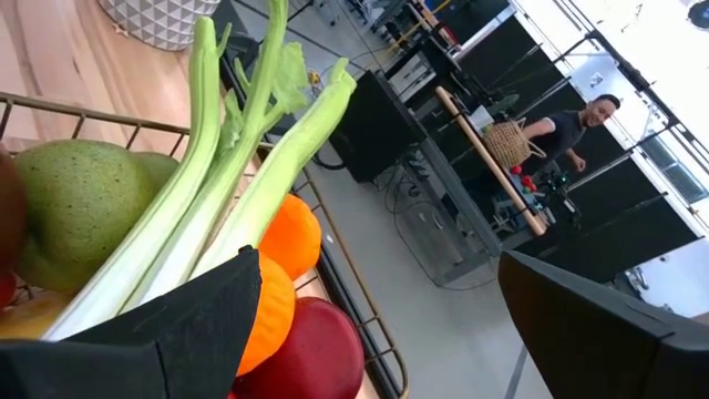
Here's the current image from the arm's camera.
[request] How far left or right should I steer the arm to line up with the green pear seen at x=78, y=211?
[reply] Close to 12.9 centimeters to the left.
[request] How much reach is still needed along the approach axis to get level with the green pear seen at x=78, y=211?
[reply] Still 4.7 centimeters.
